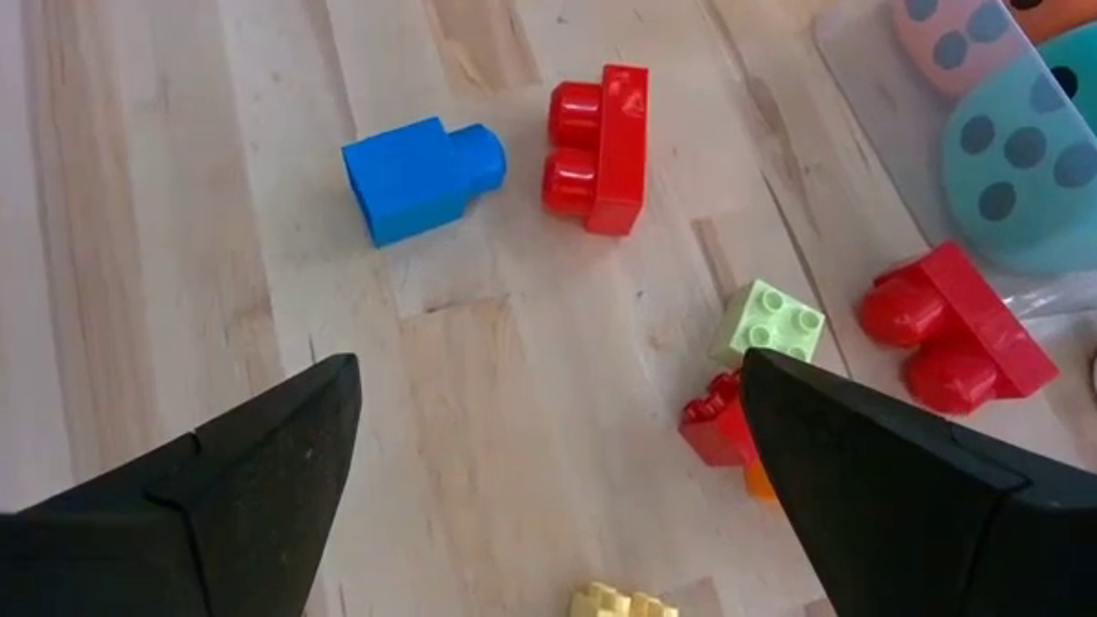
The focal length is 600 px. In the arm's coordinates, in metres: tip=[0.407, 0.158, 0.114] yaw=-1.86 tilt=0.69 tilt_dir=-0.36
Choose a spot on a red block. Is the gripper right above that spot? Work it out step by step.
Red block: at (600, 147)
Going straight down, the gripper lands at: (518, 437)
Error right in the image ≈ 0.030 m
Error up in the image ≈ 0.107 m
Image right, in the arm's axes = (cos(yaw), sin(yaw)) = (cos(-1.86), sin(-1.86)) = (-0.285, -0.958)
Image up, in the arm's axes = (-sin(yaw), cos(yaw)) = (0.958, -0.285)
Move = error right × image right + error up × image up = 0.030 × (-0.285, -0.958) + 0.107 × (0.958, -0.285) = (0.094, -0.059) m
Target = tip + move = (0.407, 0.158) + (0.094, -0.059) = (0.501, 0.099) m
Distance to move = √(0.094² + (-0.059)²) = 0.111 m
Lined up (within 0.02 m)? 0.111 ≥ 0.02, so no
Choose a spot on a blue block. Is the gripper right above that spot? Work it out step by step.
Blue block: at (417, 179)
Going straight down, the gripper lands at: (518, 437)
Error right in the image ≈ -0.039 m
Error up in the image ≈ 0.089 m
Image right, in the arm's axes = (cos(yaw), sin(yaw)) = (cos(-1.86), sin(-1.86)) = (-0.285, -0.958)
Image up, in the arm's axes = (-sin(yaw), cos(yaw)) = (0.958, -0.285)
Move = error right × image right + error up × image up = -0.039 × (-0.285, -0.958) + 0.089 × (0.958, -0.285) = (0.096, 0.012) m
Target = tip + move = (0.407, 0.158) + (0.096, 0.012) = (0.503, 0.170) m
Distance to move = √(0.096² + 0.012²) = 0.097 m
Lined up (within 0.02 m)? 0.097 ≥ 0.02, so no
